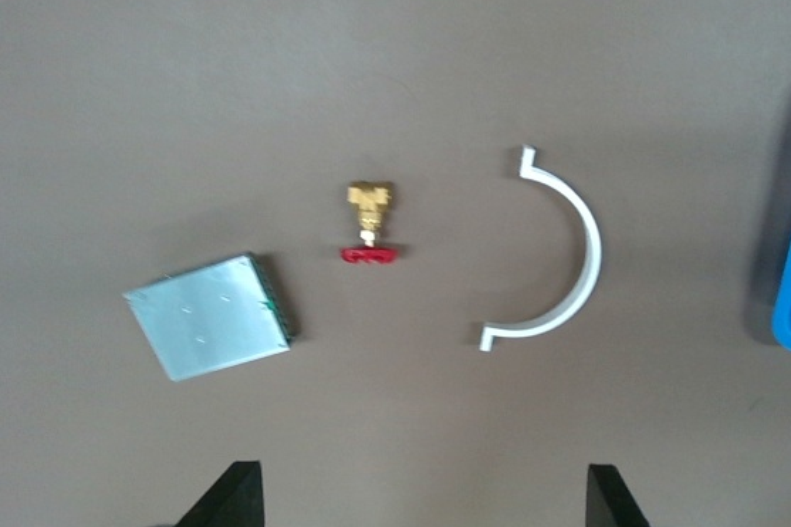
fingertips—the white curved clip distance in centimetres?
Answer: The gap is 38.2 centimeters.
